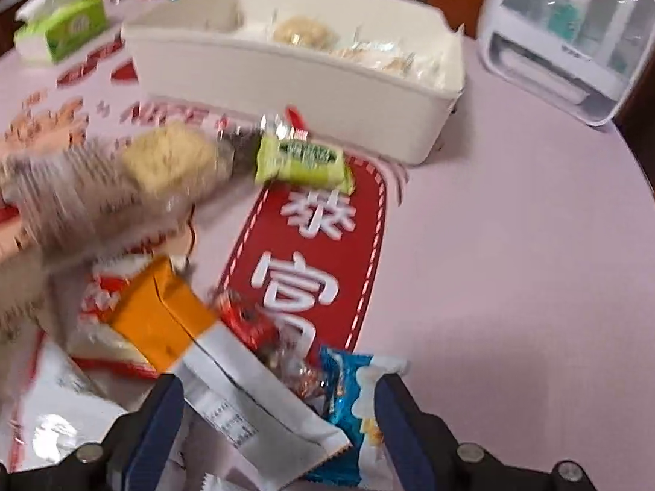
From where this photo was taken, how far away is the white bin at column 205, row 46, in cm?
25.7 cm
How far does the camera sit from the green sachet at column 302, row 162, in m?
0.264 m
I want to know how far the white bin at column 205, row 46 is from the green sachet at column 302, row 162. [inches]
5.3 in
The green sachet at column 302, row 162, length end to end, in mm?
71 mm
